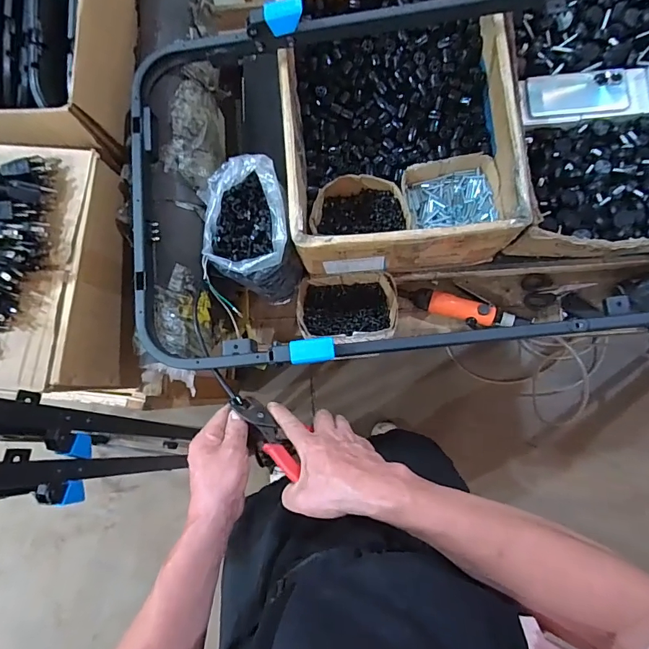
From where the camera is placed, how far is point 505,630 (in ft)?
0.989

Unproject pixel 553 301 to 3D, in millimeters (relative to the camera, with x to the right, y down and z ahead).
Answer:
(429, -43, 805)

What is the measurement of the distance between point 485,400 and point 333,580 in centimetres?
118.6

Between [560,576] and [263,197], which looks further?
[263,197]

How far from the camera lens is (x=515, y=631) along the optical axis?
0.299 meters

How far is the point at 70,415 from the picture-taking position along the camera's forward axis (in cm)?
62.0

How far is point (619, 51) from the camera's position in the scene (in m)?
0.750

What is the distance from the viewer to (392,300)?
0.762m

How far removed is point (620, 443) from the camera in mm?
1384

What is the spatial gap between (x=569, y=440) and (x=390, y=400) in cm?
63.2

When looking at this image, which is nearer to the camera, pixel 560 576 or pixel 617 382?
pixel 560 576

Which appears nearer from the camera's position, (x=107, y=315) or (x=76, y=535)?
(x=107, y=315)

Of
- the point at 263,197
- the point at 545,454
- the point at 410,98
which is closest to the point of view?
the point at 263,197

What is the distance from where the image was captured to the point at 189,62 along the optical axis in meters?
0.670

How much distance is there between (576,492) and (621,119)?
3.284 feet

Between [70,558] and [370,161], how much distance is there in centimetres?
163.0

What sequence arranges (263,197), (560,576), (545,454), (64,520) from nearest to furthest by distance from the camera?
(560,576)
(263,197)
(545,454)
(64,520)

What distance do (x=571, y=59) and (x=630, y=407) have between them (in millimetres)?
1103

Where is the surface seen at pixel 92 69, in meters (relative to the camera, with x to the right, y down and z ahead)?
(-0.336, -0.370, 0.624)

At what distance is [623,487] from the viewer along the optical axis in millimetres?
1132

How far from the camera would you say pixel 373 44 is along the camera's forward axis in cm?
78.8

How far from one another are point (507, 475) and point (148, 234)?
4.231 feet

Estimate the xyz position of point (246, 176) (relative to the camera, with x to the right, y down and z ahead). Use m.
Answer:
(-0.121, -0.229, 0.668)
